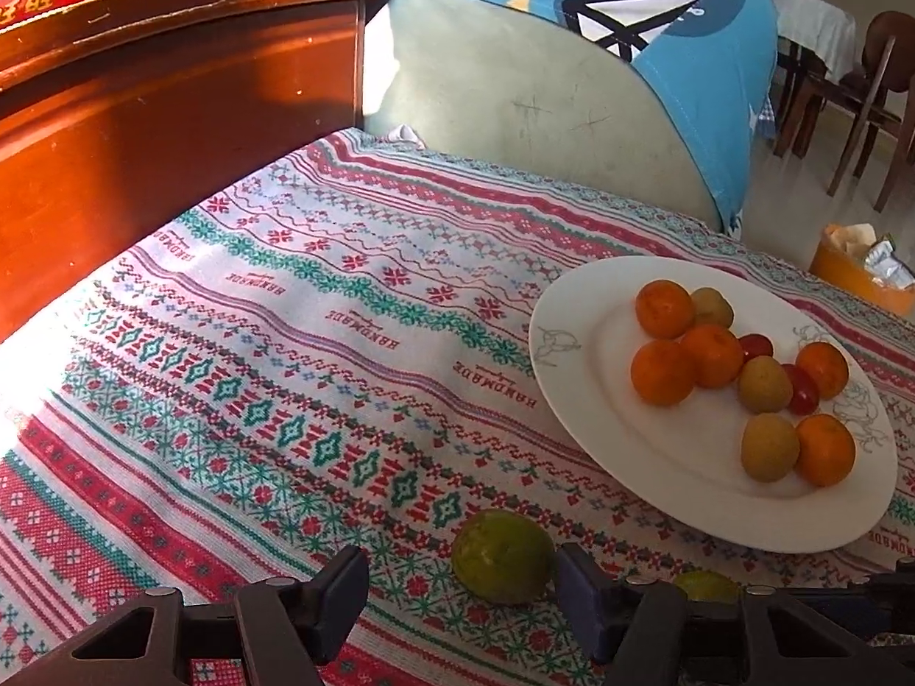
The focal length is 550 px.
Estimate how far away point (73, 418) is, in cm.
19.5
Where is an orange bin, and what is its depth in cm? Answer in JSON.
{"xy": [863, 277], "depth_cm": 59.5}
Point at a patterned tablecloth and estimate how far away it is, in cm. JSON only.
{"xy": [259, 388], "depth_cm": 22.2}
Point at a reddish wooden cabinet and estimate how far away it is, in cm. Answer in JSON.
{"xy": [97, 138], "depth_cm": 21.3}
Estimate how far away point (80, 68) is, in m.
0.179
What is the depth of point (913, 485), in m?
0.221
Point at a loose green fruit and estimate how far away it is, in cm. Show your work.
Location: (502, 568)
Opposite edges: (496, 604), (508, 511)
Apparent span = sqrt((508 - 496)^2 + (604 - 511)^2) = 94 px
True span ≈ 2.9 cm
Distance from the camera = focal length * true span / apparent span = 550 * 2.9 / 94 = 17.0 cm
